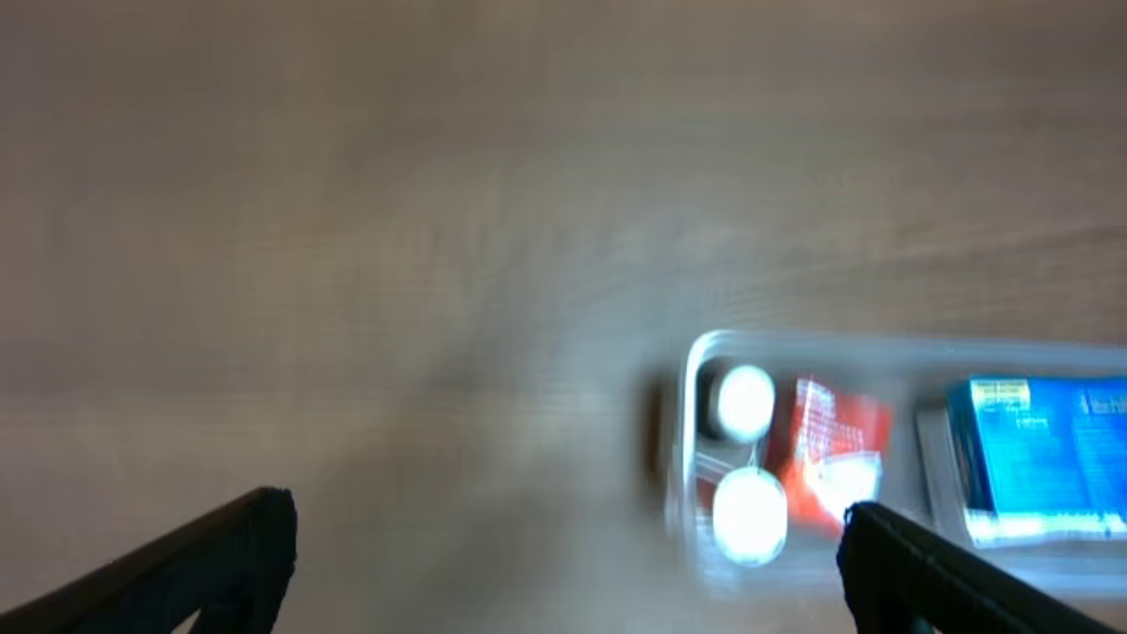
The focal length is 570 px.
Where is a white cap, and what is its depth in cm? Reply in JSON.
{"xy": [749, 502], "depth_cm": 26.1}
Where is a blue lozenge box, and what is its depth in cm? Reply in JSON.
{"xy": [1039, 428], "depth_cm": 34.5}
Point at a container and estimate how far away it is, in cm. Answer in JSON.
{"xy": [902, 370], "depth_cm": 41.9}
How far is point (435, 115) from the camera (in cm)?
43.2
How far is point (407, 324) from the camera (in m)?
0.41
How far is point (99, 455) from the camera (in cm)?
38.1
